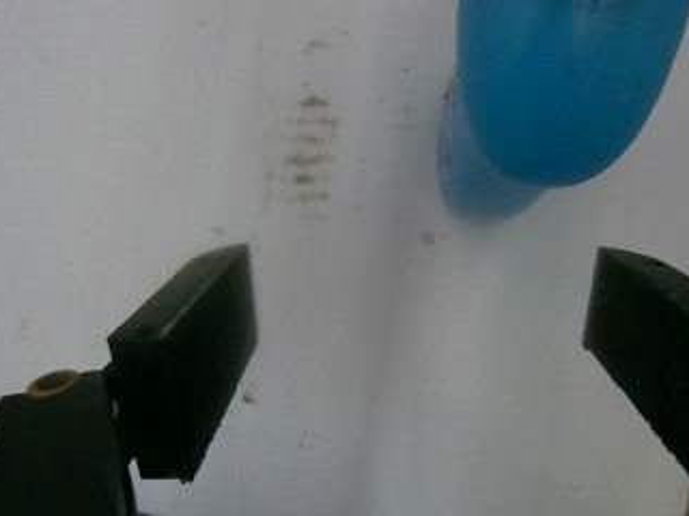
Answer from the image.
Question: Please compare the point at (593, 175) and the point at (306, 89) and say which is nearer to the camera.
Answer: The point at (593, 175)

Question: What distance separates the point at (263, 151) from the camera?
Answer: Roughly 11.0 in

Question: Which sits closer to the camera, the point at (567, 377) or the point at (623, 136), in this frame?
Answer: The point at (623, 136)

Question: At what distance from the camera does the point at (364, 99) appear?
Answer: Roughly 10.6 in

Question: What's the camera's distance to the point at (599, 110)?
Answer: Roughly 4.0 in

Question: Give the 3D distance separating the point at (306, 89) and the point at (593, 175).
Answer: Roughly 7.7 in

